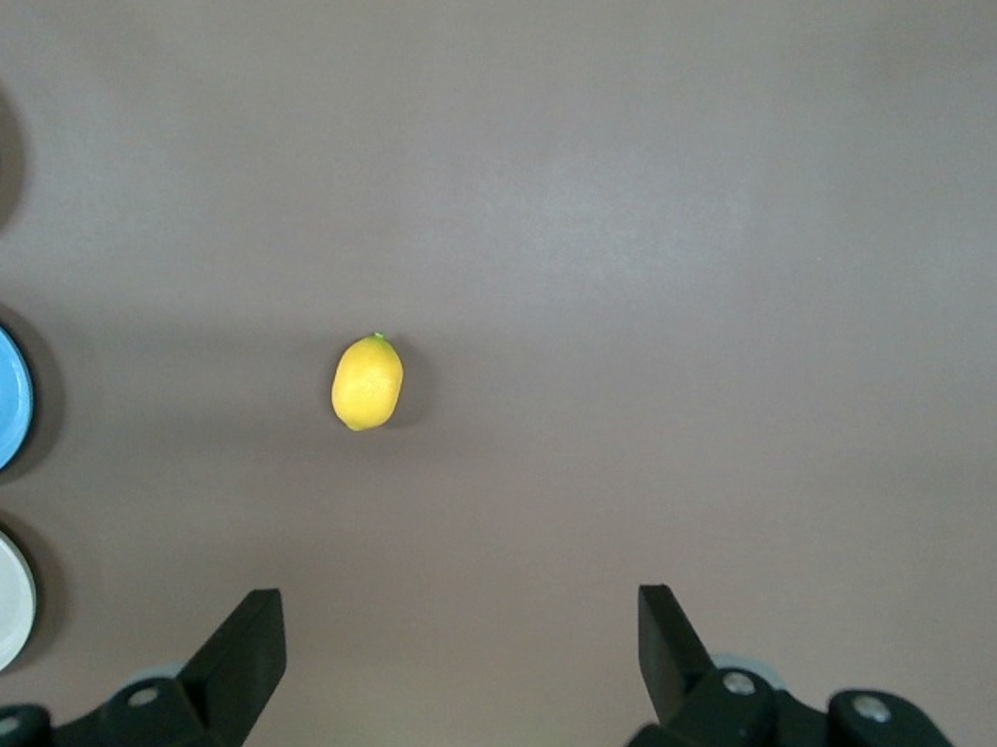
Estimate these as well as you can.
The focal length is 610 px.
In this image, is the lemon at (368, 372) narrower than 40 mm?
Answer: no
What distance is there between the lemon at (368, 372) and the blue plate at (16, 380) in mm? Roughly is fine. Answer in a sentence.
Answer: The real-world distance between the lemon at (368, 372) and the blue plate at (16, 380) is approximately 352 mm.
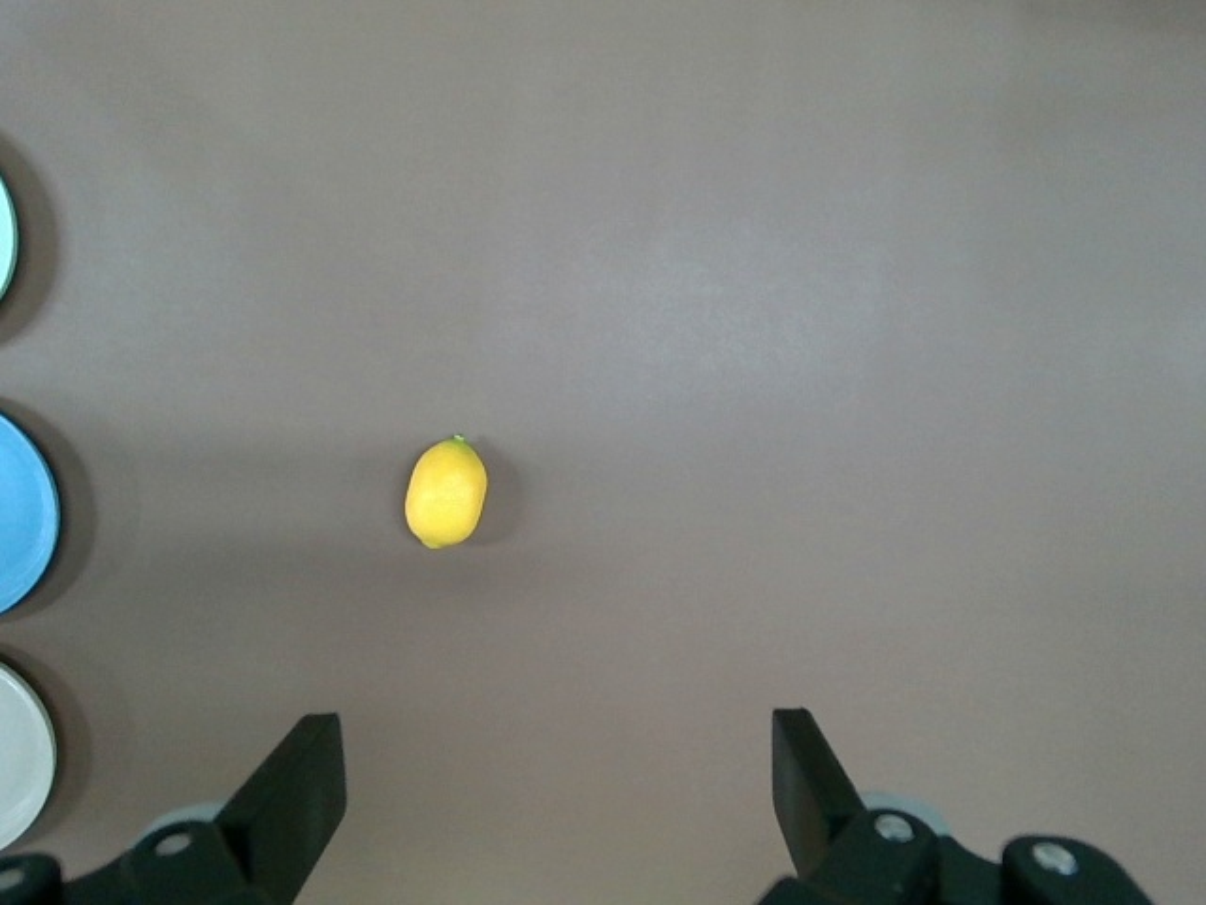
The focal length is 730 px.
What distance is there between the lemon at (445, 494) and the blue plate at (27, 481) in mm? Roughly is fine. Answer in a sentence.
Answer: The real-world distance between the lemon at (445, 494) and the blue plate at (27, 481) is approximately 361 mm.
